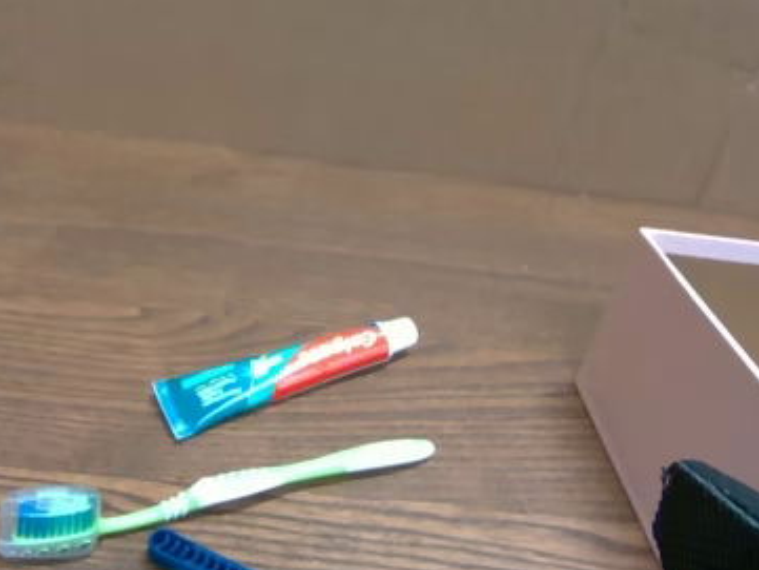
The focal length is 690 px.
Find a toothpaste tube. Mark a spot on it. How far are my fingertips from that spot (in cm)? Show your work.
Where the fingertips would meet: pixel (322, 483), depth ≈ 9.5 cm
Toothpaste tube: pixel (207, 396), depth ≈ 32.8 cm
Forward = object depth - fingertip depth = 32.8 - 9.5 = 23.3 cm
Right of the fingertips ≈ -5.8 cm
Down from the fingertips ≈ 4.0 cm
Straight-line distance = √(forward² + right² + down²) = √(23.3² + (-5.8)² + 4.0²) = 24.3 cm
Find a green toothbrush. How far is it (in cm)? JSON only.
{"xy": [53, 522], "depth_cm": 24.8}
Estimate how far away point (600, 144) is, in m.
0.612
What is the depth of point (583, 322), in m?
0.448
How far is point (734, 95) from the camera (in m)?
0.591
